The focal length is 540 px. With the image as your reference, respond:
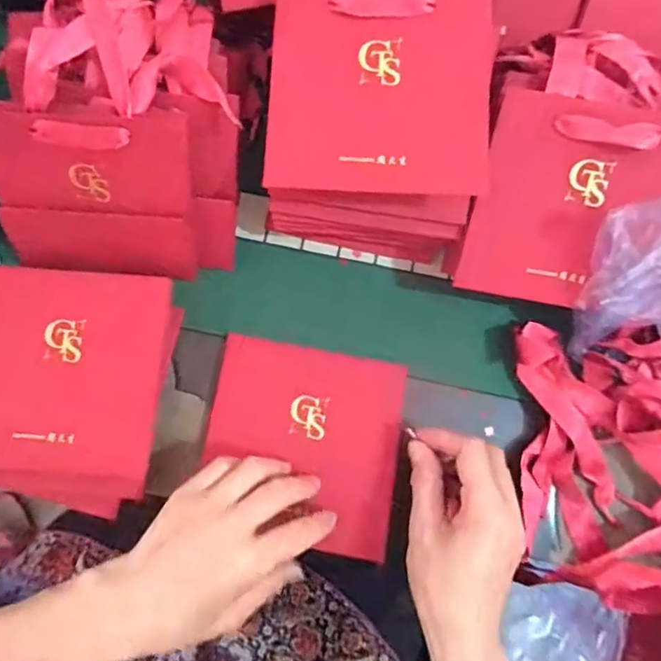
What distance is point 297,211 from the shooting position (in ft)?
1.275

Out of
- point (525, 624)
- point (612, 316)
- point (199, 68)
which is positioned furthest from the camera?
point (525, 624)

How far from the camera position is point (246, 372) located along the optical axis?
41.5cm

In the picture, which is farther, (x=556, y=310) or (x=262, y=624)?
(x=262, y=624)

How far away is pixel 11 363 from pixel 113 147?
165 mm

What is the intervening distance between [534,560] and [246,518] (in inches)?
8.96

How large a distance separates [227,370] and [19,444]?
14.9 cm

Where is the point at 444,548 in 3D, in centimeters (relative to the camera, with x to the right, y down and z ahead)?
(6.7, 13.0, 35.5)

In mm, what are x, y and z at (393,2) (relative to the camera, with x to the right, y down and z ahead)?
(40, -216, 340)

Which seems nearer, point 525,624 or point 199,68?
point 199,68

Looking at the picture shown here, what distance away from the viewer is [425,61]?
34.2 cm

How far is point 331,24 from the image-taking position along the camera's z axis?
34.1cm

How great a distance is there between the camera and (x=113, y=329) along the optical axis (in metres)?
0.383

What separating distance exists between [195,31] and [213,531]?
0.327m

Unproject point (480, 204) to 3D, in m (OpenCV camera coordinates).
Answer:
(0.102, -0.089, 0.380)

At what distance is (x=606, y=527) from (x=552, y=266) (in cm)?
19.8

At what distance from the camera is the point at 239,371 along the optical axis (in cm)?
41.4

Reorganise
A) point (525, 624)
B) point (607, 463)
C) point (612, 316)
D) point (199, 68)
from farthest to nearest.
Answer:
point (525, 624)
point (607, 463)
point (612, 316)
point (199, 68)

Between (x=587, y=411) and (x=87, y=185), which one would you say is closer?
(x=87, y=185)

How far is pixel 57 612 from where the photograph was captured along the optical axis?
0.317 m

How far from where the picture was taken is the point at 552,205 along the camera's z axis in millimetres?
383

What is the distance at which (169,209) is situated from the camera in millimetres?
381

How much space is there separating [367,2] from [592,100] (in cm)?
15.9
